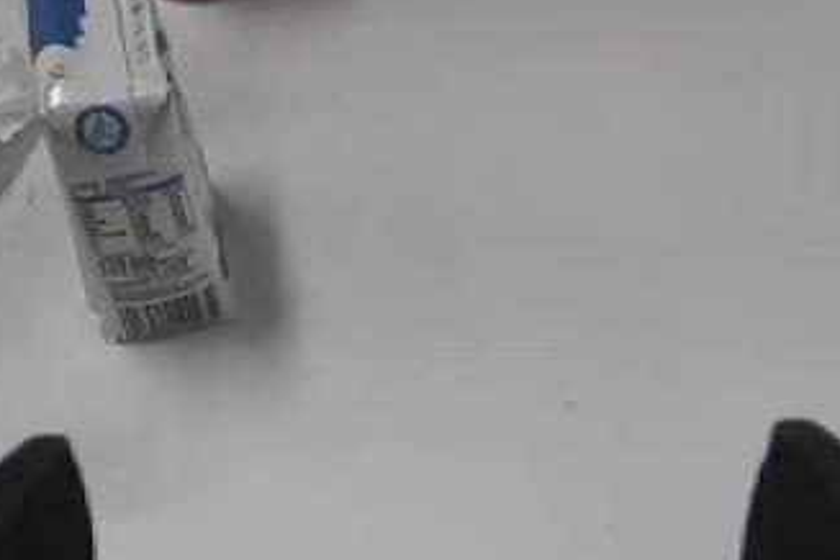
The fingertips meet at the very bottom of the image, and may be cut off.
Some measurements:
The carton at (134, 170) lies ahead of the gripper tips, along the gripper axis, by 21.8 cm.
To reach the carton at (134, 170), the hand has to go left.
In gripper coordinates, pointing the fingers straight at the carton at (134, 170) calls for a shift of 7.4 cm left and 4.1 cm down.
